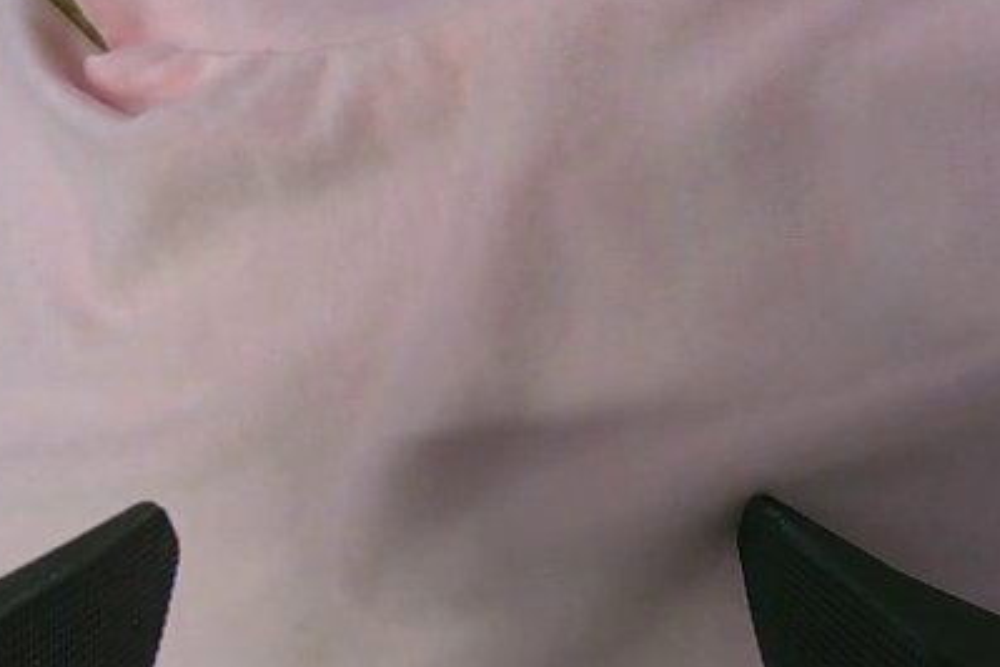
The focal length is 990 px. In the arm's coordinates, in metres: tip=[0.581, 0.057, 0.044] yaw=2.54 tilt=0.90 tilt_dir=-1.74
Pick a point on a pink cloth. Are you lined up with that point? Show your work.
Pink cloth: at (547, 174)
Spot straight below the gripper: (517, 495)
Gap right in the image ≈ 0.007 m
Gap up in the image ≈ 0.053 m
Image right, in the arm's axes = (cos(yaw), sin(yaw)) = (cos(2.54), sin(2.54)) = (-0.824, 0.566)
Image up, in the arm's axes = (-sin(yaw), cos(yaw)) = (-0.566, -0.824)
Move = gap right × image right + gap up × image up = 0.007 × (-0.824, 0.566) + 0.053 × (-0.566, -0.824) = (-0.036, -0.040) m
Goal = tip + move = (0.581, 0.057) + (-0.036, -0.040) = (0.545, 0.017) m
Distance to move = √((-0.036)² + (-0.040)²) = 0.054 m
Lined up (within 0.02 m)? 0.054 ≥ 0.02, so no
